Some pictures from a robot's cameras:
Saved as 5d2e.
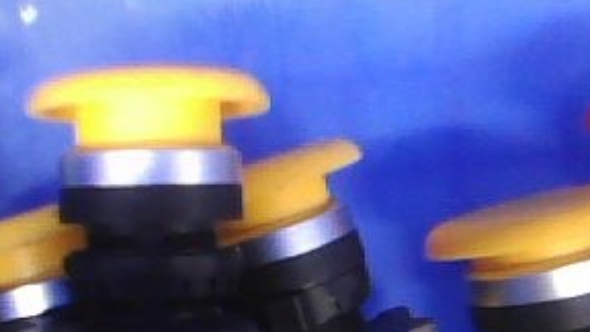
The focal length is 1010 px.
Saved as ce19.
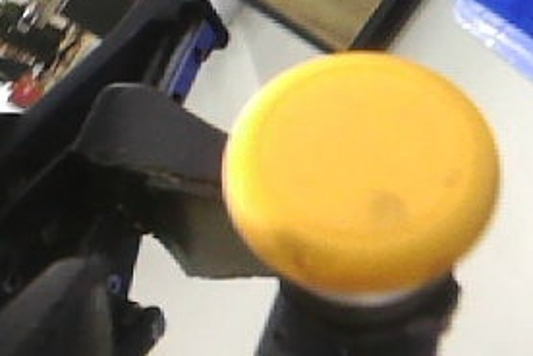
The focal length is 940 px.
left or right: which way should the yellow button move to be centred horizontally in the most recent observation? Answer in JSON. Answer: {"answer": "left"}
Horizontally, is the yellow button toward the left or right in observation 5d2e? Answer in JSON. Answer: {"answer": "left"}
